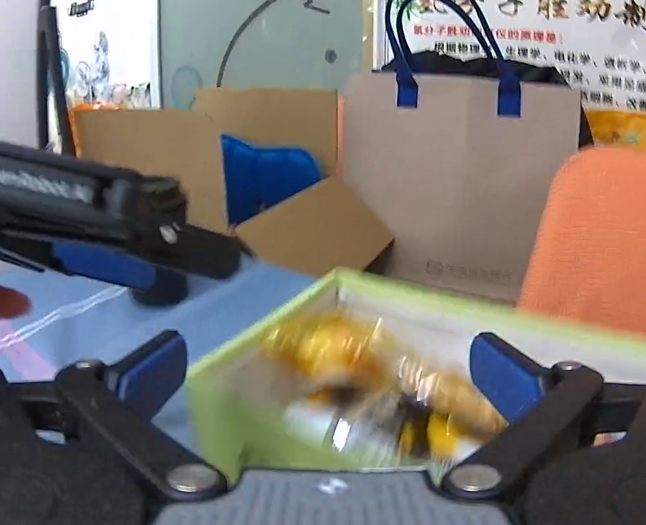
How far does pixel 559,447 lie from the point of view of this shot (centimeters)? 6.9 cm.
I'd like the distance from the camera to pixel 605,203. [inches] 22.8 in.
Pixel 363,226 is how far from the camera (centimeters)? 82.7 cm.
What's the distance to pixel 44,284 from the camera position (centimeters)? 53.2 cm.
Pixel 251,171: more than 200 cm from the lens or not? No.
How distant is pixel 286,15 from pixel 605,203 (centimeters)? 97.4 cm.
